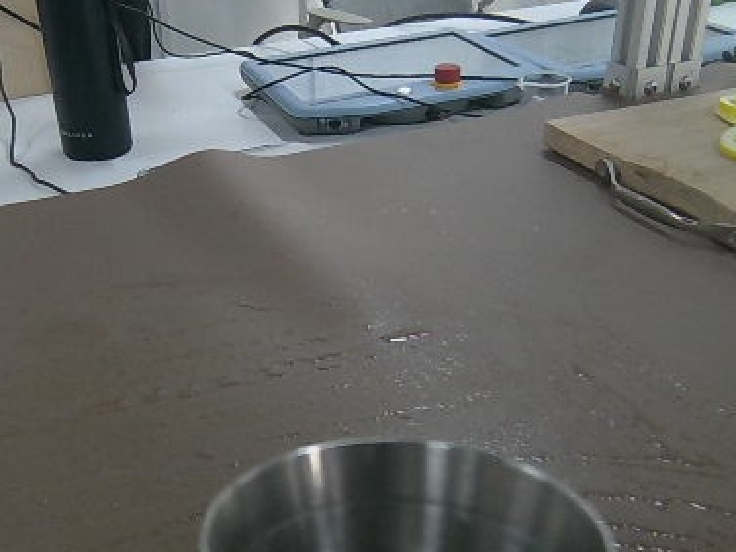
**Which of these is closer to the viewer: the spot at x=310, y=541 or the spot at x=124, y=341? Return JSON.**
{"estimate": "spot at x=310, y=541"}

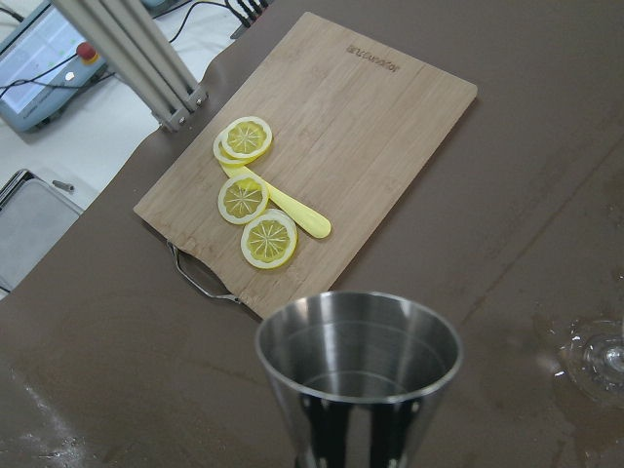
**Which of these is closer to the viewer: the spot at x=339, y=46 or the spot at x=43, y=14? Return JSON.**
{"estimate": "spot at x=339, y=46"}

